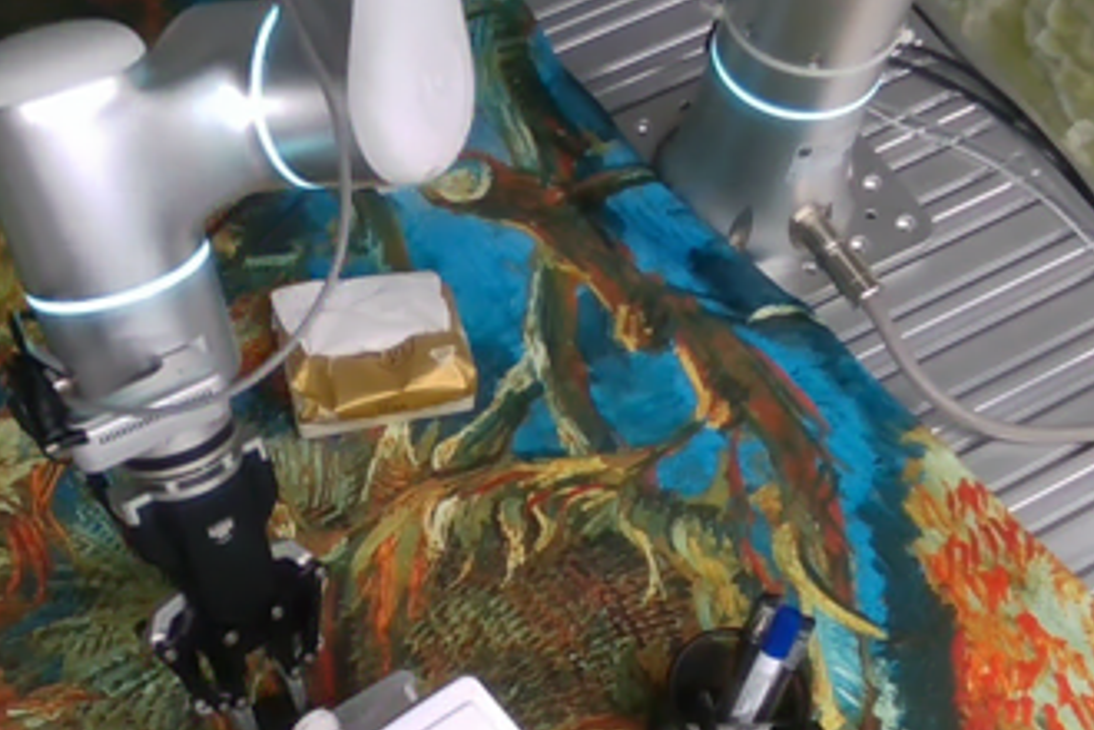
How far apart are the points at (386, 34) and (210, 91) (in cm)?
9.5
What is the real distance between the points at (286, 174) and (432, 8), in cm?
11.6
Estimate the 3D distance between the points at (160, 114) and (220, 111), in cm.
3.6
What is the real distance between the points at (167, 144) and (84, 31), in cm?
7.0
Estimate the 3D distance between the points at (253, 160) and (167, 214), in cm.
6.2
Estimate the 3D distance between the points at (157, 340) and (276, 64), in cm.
15.3
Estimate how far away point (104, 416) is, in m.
0.809
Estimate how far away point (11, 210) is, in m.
0.756
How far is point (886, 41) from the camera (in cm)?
103.5
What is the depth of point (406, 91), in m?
0.755
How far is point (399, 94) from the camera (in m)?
0.753
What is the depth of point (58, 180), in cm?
73.8
